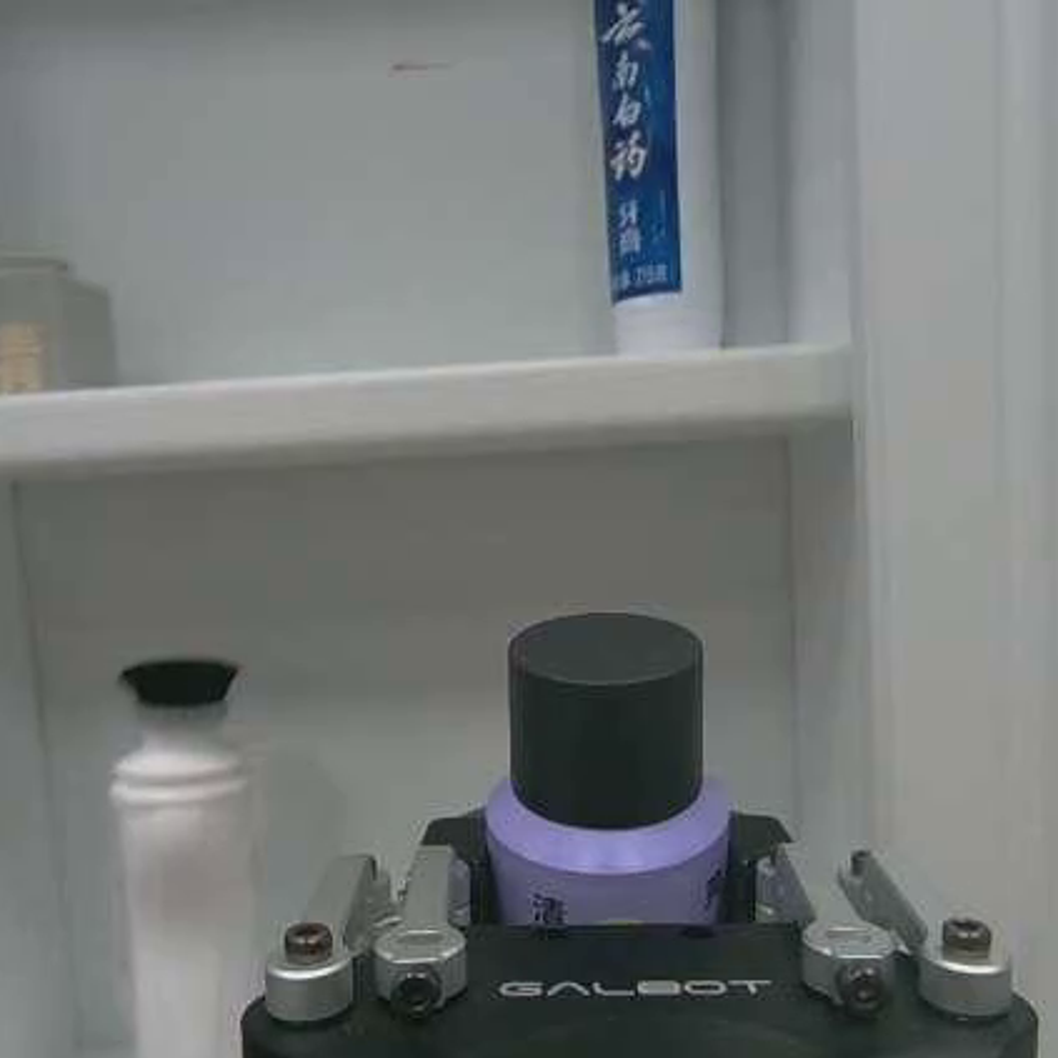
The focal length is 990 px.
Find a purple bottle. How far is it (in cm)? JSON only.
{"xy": [606, 819], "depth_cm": 16.6}
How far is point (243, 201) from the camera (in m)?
0.332
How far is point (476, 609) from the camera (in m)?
0.350
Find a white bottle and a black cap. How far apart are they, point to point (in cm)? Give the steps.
White bottle: pixel (183, 806), depth ≈ 28.2 cm
Black cap: pixel (166, 681), depth ≈ 28.7 cm
Gap across the image ≈ 3.6 cm
Depth gap = 28.7 - 28.2 = 0.5 cm
Total distance = √(gap across the image² + depth gap²) = √(3.6² + 0.5²) = 3.6 cm
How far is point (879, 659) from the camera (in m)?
0.241
